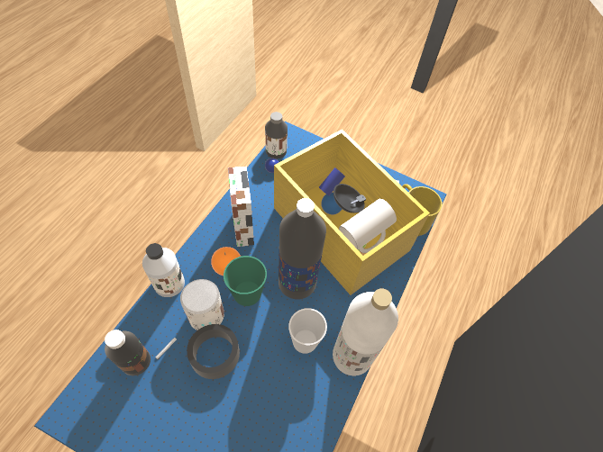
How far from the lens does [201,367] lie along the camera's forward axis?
879 mm

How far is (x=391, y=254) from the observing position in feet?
3.276

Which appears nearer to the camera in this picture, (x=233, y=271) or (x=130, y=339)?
(x=130, y=339)

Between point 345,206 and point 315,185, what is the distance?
18.4cm

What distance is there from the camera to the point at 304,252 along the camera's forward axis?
829 millimetres

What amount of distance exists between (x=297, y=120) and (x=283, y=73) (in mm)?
393

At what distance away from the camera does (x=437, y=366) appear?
1.788 m

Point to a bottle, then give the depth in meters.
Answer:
[365,331], 0.727 meters

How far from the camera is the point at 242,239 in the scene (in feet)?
3.452

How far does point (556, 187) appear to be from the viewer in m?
2.335

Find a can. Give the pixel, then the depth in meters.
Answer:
(202, 303), 0.883 meters

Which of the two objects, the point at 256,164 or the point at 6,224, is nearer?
the point at 256,164

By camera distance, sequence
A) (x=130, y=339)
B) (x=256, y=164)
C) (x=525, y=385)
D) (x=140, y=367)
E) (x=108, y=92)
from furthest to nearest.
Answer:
(x=108, y=92) → (x=256, y=164) → (x=525, y=385) → (x=140, y=367) → (x=130, y=339)

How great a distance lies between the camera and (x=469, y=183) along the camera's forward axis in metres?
2.316

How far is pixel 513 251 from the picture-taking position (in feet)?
6.891

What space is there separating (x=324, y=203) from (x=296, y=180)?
8.9cm

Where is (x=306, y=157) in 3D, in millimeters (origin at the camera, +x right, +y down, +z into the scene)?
(14, -162, 1047)

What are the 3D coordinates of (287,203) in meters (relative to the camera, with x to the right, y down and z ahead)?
(-0.033, -0.052, 1.057)

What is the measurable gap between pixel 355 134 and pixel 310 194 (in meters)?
1.383
